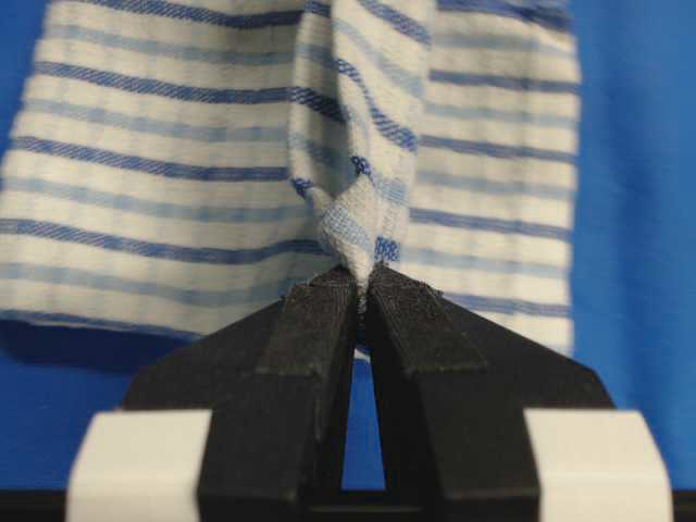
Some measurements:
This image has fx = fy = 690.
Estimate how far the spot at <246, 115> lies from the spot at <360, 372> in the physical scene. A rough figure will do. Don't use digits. ninety-three millimetres
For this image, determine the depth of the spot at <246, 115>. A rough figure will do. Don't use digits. two hundred thirty-three millimetres
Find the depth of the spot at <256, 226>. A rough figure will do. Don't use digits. two hundred nineteen millimetres
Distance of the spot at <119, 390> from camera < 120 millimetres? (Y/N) N
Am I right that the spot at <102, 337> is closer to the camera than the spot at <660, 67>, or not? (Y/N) Y
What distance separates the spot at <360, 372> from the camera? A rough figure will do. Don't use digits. two hundred twenty-one millimetres
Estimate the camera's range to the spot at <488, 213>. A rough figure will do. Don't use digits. two hundred thirty millimetres
